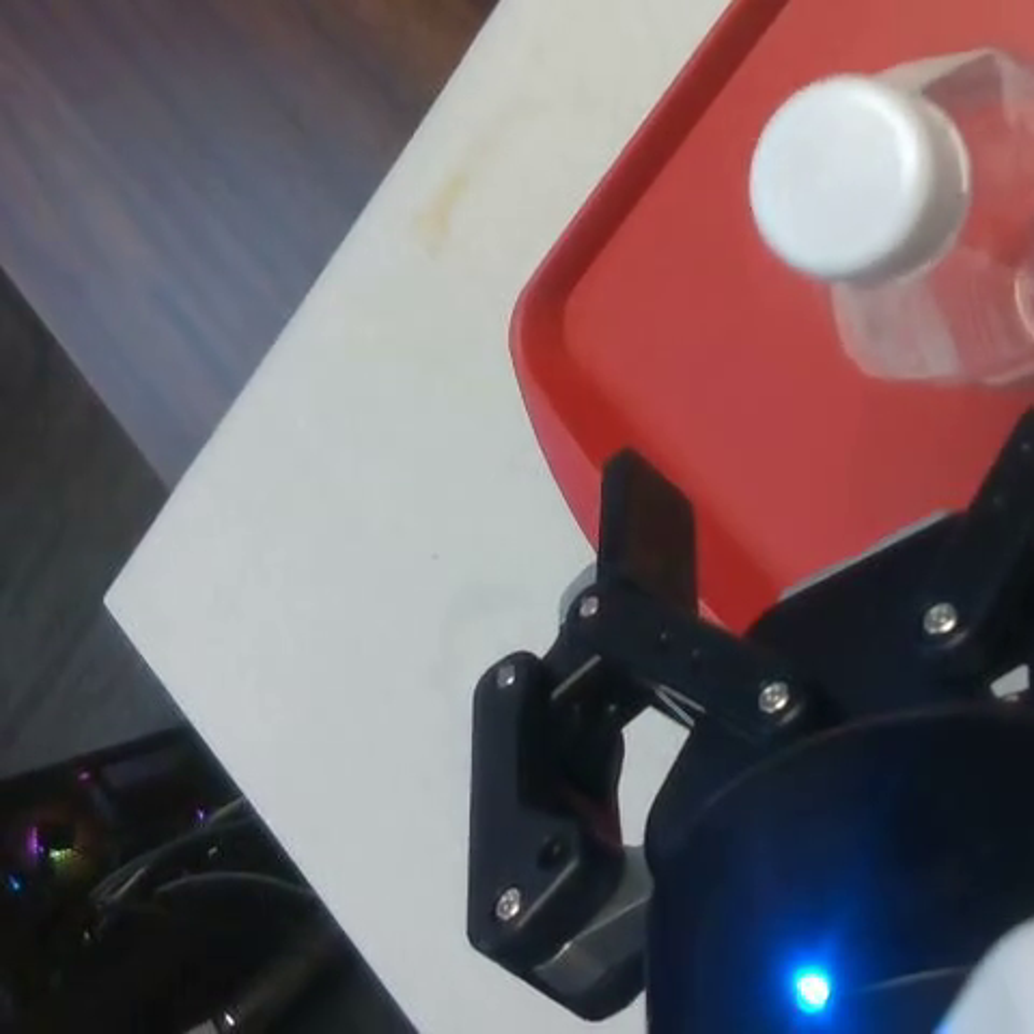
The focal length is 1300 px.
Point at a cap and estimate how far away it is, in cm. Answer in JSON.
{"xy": [858, 162], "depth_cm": 20.3}
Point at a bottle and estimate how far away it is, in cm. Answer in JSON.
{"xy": [901, 182], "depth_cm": 20.1}
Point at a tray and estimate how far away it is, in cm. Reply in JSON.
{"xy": [668, 339], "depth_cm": 48.1}
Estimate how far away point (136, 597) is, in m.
0.63
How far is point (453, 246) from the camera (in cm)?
52.3
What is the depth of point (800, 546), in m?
0.47
